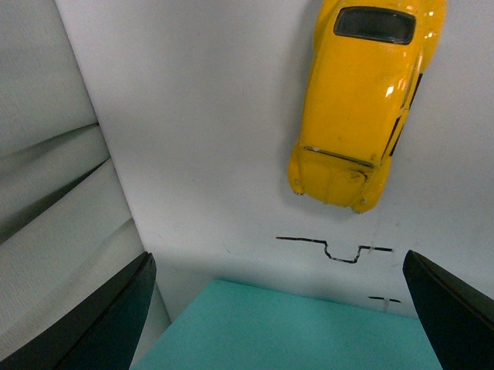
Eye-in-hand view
Q: Is the yellow beetle toy positioned less than 3 cm from the arm's fingertips? True or false?
A: False
Q: Euclidean distance, fingertips → the teal box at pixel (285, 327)? A rough figure will do.
A: About 12 cm
